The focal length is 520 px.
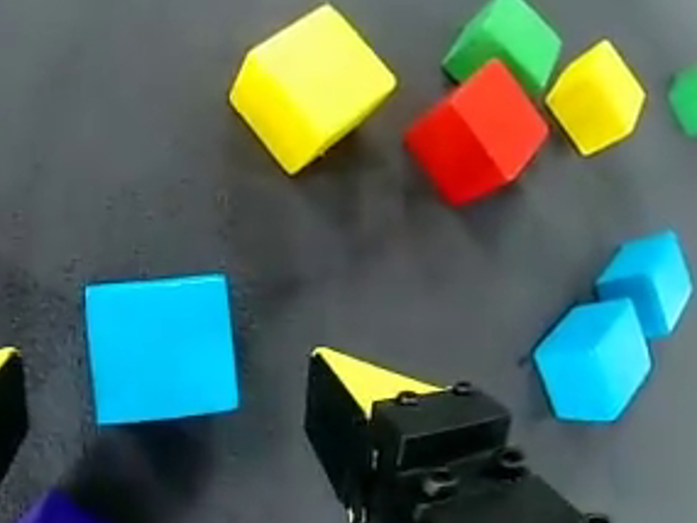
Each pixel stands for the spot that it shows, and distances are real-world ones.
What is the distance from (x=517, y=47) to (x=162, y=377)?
0.14 m

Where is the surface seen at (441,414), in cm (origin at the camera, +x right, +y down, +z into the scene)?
(1.6, 2.4, 8.0)

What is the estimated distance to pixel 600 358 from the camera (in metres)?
0.15

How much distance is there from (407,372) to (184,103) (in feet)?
0.34

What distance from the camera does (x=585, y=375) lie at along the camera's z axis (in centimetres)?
16.1

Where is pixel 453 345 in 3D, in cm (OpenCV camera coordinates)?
(3.4, 2.7, 16.1)

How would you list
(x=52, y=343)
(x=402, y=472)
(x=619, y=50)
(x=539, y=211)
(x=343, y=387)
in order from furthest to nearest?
(x=619, y=50), (x=539, y=211), (x=52, y=343), (x=343, y=387), (x=402, y=472)

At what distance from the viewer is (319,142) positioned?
125 mm

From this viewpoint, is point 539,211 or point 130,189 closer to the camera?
point 130,189

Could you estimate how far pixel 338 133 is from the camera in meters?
0.13

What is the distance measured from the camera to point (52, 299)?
117mm

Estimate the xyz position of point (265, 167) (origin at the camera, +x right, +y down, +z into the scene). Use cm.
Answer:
(-2.4, -2.7, 14.5)

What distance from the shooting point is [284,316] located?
0.463ft

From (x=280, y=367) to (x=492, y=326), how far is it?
7.3 cm

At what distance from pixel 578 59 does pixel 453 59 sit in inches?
2.76

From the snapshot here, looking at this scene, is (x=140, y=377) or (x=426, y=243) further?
(x=426, y=243)

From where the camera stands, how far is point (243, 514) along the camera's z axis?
129 millimetres

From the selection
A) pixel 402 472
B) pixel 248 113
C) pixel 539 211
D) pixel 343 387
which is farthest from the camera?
pixel 539 211

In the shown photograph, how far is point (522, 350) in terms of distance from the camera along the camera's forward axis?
0.17 metres

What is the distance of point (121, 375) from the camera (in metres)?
0.10

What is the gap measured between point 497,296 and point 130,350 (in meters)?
0.12

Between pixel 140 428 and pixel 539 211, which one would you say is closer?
pixel 140 428

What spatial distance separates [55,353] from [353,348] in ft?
0.27
